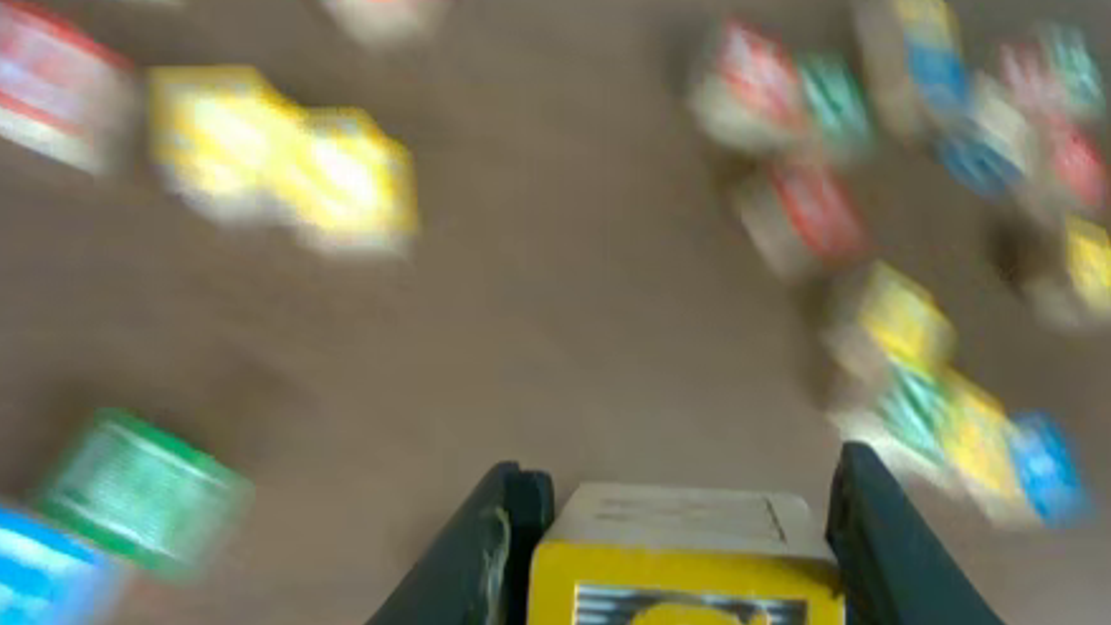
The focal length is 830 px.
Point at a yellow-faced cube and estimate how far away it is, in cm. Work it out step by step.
Position in the image: (679, 573)
Edge pixels: (532, 576), (838, 576)
Size in pixels = 838 - 532 = 306 px
True size ≈ 2.9 cm
Depth = focal length · true size / size in pixels = 830 · 2.9 / 306 = 7.9 cm
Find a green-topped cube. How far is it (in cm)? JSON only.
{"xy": [140, 492], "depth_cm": 21.5}
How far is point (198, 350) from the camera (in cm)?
25.8
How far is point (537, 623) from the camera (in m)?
0.077
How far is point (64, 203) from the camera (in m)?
0.255
